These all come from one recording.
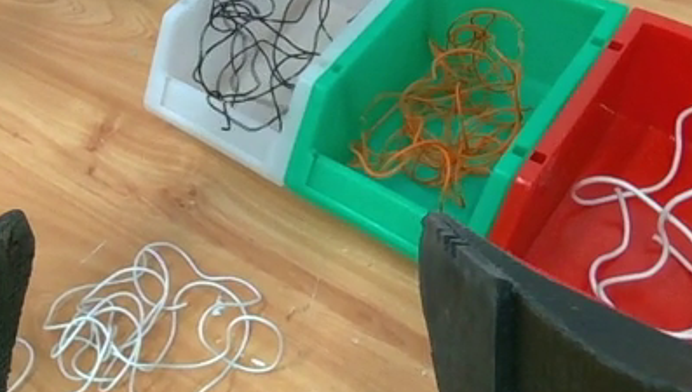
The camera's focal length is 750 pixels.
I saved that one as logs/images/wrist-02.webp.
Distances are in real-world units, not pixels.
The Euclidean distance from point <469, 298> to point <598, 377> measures 4.1 centimetres.
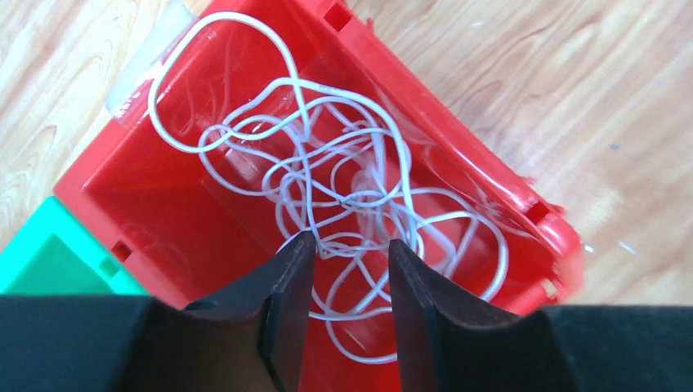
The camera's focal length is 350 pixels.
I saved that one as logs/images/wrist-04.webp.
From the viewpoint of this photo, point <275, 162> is 18.7 centimetres away.
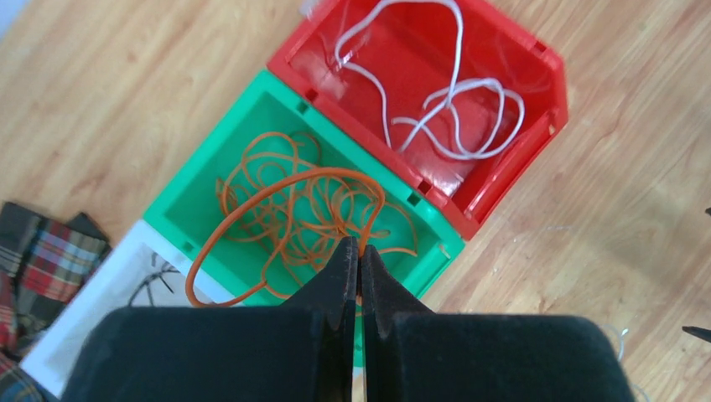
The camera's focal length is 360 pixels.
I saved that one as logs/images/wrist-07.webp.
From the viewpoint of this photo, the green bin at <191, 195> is 23.1 centimetres away.
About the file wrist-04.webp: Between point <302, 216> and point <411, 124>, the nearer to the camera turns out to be point <411, 124>.
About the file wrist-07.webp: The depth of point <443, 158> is 29.3 centimetres.
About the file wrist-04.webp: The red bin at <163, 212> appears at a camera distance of 14.8 centimetres.
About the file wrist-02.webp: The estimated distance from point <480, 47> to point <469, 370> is 39.6 centimetres.
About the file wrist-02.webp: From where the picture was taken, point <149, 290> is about 44.7 centimetres away.
